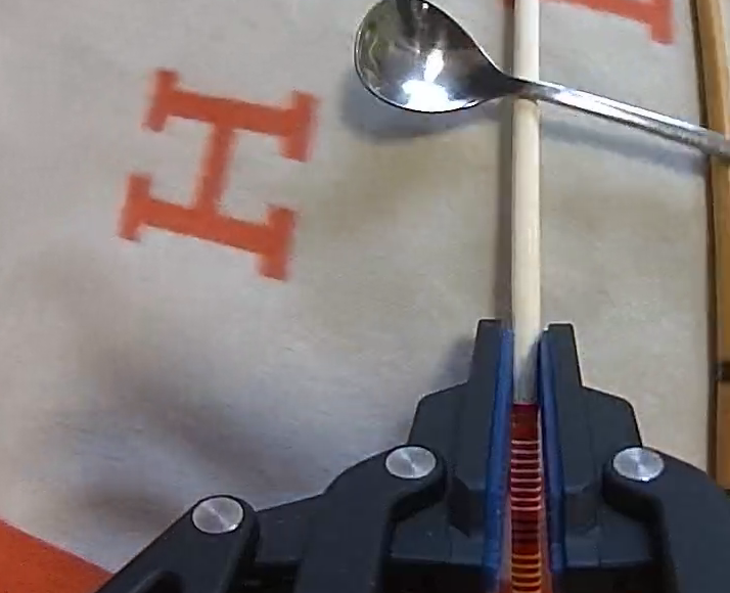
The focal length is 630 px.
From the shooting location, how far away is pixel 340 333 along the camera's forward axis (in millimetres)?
138

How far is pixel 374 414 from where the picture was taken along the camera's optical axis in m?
0.136

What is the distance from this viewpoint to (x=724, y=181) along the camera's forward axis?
0.417ft

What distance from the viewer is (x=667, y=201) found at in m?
0.130

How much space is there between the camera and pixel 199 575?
66 millimetres

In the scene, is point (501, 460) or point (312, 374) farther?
point (312, 374)

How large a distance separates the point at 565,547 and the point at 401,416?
6.5cm

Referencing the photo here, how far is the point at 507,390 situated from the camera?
0.102 meters

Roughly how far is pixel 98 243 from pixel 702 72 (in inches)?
6.13

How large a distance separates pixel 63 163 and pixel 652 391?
15.3 cm

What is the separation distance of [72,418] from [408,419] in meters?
0.084

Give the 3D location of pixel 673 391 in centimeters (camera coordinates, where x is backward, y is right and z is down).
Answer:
(-12.8, 6.7, 2.3)

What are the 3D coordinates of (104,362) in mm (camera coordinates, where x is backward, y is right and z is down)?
(-145, -64, 18)

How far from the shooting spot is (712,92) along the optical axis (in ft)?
0.422

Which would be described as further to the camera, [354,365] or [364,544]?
[354,365]

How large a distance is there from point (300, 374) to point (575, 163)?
3.06 inches

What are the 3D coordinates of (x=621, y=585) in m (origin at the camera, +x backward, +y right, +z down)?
(-0.070, 0.029, 0.038)

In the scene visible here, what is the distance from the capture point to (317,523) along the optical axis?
74 millimetres

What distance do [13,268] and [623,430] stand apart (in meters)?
0.147

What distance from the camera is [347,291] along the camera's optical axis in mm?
138
